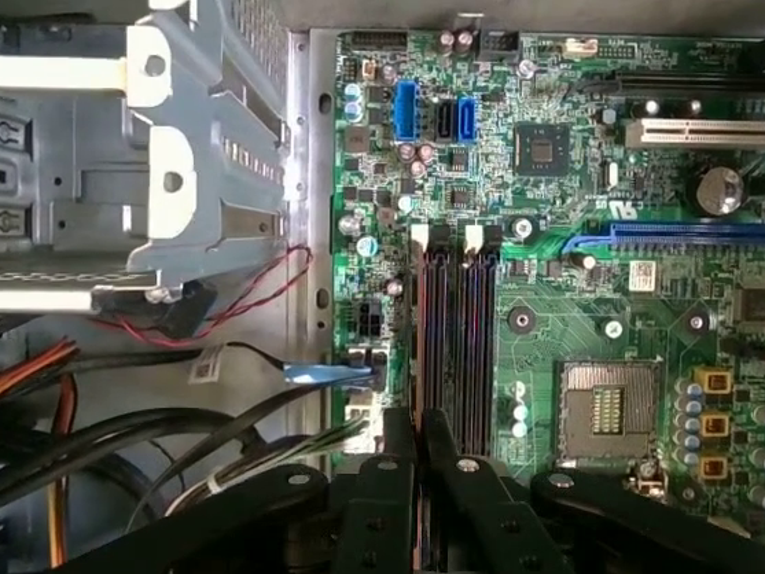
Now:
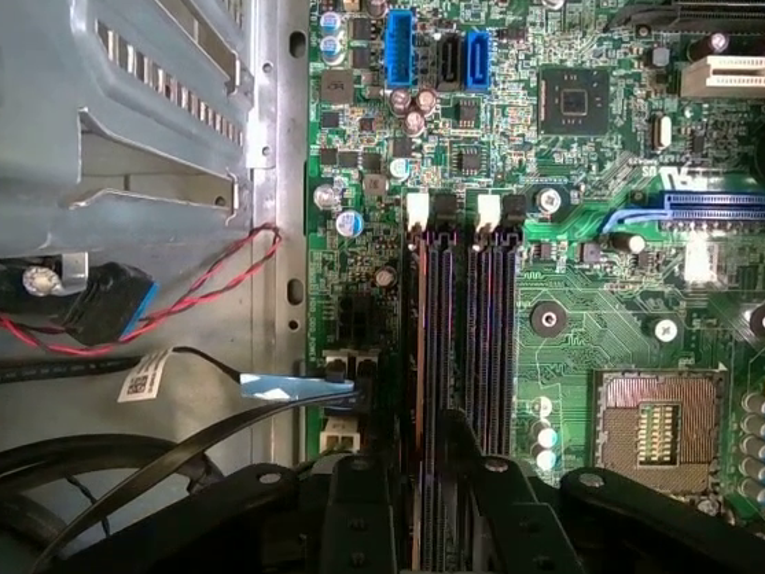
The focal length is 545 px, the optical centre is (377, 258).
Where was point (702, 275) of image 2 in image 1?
[643, 286]
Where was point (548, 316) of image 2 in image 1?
[522, 318]
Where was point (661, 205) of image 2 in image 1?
[608, 232]
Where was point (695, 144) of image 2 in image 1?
[637, 183]
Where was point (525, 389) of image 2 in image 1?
[504, 375]
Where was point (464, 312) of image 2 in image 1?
[456, 314]
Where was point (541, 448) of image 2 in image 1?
[516, 421]
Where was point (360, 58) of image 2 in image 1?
[375, 117]
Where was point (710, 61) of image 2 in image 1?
[644, 122]
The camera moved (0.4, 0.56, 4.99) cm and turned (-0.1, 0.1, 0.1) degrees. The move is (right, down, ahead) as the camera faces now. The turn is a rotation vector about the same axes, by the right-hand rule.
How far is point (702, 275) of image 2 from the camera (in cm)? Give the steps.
Match in image 1: (643, 286)
Lens distortion: small
Without the rotation = (643, 286) rotated by (0.1, -0.1, -0.1) degrees = (642, 285)
Parallax in x = 642 - 702 = -60 px
Pixels from centre = 642 - 377 = 265 px
Depth = (focal length · move right - pixels from centre · move ahead) / parallax = (545 · 0.4 - 265 · 4.99) / (-60) = (218 - 1322.35) / (-60) = -1104.35 / (-60) = 18.4 cm
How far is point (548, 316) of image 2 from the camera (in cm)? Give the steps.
Match in image 1: (522, 318)
Lens distortion: small
Without the rotation = (522, 318) rotated by (0.1, -0.1, -0.1) degrees = (521, 317)
Parallax in x = 521 - 548 = -27 px
Pixels from centre = 521 - 377 = 144 px
Depth = (focal length · move right - pixels from centre · move ahead) / parallax = (545 · 0.4 - 144 · 4.99) / (-27) = (218 - 718.56) / (-27) = -500.56 / (-27) = 18.5 cm
